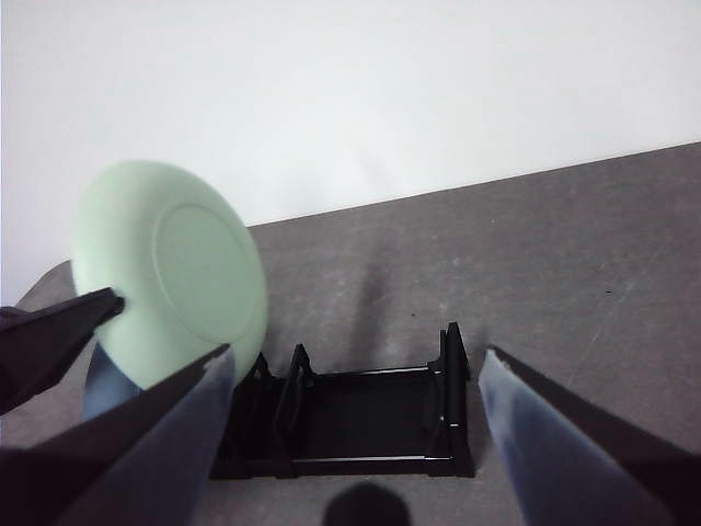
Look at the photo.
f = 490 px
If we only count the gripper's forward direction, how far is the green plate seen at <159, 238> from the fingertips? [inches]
8.1 inches
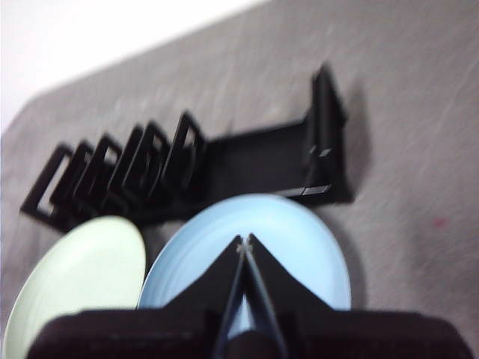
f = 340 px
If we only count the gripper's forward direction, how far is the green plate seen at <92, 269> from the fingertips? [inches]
9.3 inches
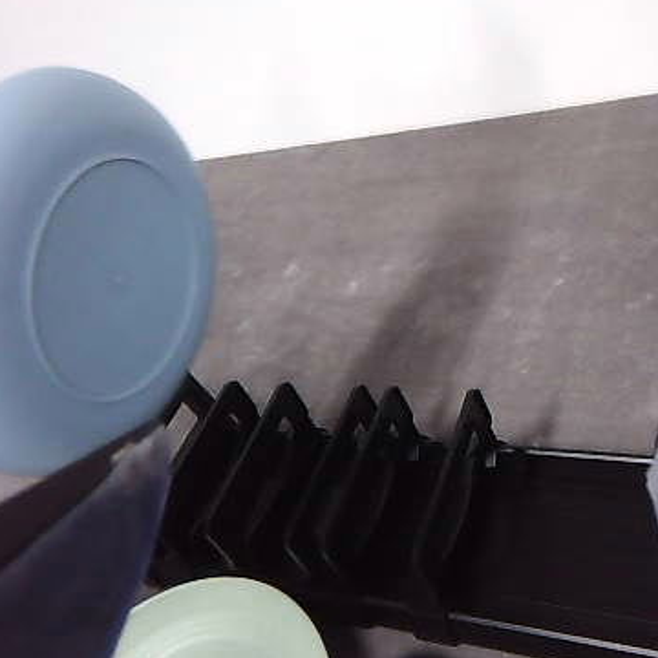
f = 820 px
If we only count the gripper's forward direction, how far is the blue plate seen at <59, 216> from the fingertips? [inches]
8.9 inches
